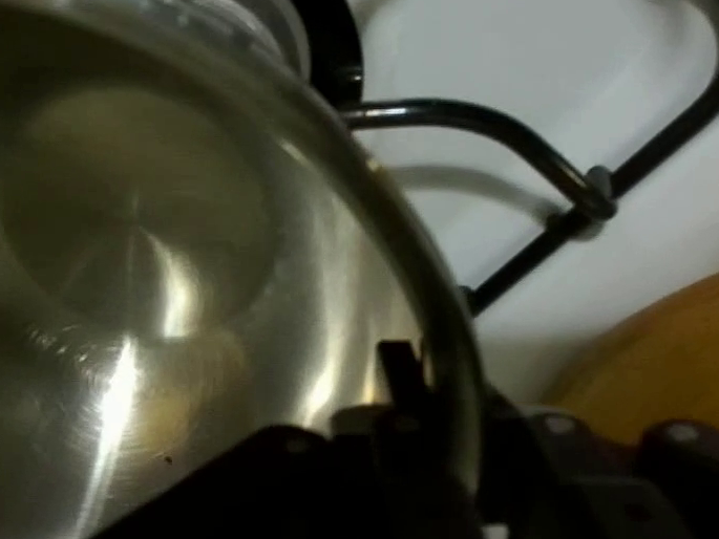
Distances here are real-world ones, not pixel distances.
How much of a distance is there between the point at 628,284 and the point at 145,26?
17.9 cm

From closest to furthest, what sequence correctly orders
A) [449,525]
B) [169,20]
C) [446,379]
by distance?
[449,525] → [169,20] → [446,379]

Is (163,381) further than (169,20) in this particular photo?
Yes

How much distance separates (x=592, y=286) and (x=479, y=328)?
37 millimetres

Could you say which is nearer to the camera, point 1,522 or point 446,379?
point 446,379

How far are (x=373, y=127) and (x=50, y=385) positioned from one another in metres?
0.116

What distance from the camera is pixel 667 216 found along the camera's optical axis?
235 millimetres

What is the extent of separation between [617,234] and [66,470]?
176mm

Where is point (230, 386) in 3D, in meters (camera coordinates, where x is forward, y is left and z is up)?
(0.214, 0.037, -0.033)

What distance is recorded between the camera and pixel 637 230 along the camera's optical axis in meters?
0.238

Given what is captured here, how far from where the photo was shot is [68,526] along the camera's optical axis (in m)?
0.208

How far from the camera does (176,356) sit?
218 millimetres

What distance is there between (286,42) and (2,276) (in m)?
0.107

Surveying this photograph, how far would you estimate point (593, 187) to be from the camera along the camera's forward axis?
21.1 centimetres

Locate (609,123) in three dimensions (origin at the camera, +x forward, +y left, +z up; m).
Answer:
(0.232, -0.071, 0.042)

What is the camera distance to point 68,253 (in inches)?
8.10

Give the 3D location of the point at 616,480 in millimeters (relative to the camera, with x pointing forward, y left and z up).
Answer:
(108, -35, -29)

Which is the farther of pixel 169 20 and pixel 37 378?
pixel 37 378

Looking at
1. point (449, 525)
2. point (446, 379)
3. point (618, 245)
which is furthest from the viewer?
point (618, 245)

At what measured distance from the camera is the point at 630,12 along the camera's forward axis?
0.719 feet

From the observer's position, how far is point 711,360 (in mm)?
246

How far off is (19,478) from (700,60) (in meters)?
0.220

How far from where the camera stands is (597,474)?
0.369 feet
